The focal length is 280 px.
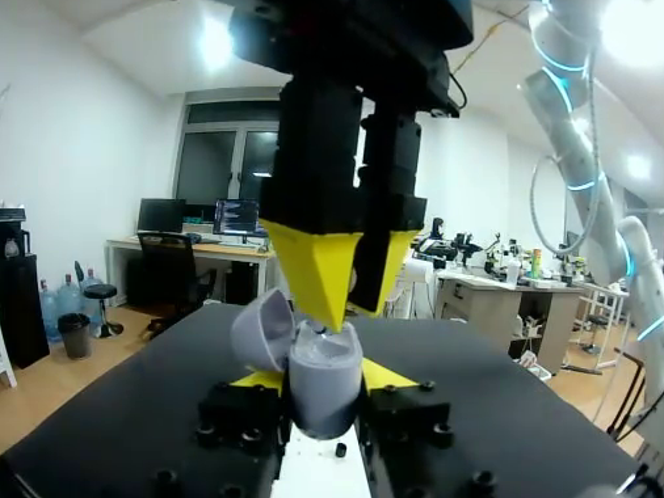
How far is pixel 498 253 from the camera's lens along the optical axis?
7.495 ft

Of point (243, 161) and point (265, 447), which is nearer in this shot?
point (265, 447)

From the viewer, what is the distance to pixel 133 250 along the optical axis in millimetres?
2363

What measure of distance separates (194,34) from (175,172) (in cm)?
180.7

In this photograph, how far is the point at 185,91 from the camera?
2594mm

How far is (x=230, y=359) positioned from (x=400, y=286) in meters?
0.992

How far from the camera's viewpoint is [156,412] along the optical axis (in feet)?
0.729

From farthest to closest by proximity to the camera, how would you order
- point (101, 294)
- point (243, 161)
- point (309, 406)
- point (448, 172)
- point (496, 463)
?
point (243, 161) → point (448, 172) → point (101, 294) → point (496, 463) → point (309, 406)

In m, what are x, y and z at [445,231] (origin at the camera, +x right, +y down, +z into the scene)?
(1.199, -0.191, 2.747)

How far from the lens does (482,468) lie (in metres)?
0.176

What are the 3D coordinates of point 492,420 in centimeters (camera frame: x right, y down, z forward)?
(20.5, 21.3, 25.4)

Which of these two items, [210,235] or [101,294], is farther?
[210,235]

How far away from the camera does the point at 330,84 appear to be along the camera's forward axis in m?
0.072

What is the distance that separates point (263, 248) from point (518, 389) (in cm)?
224.1

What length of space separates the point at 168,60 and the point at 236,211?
1.754 meters

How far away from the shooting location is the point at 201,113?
9.576 feet

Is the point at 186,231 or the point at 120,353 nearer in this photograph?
the point at 120,353

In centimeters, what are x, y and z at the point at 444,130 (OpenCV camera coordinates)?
(122.8, -129.9, 264.5)

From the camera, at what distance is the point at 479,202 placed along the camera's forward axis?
2.692 meters

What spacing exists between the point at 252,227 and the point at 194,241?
578 mm

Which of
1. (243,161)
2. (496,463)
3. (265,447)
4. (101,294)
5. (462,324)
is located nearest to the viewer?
(265,447)

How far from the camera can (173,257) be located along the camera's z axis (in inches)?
65.16

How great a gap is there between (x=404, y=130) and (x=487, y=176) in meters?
3.176
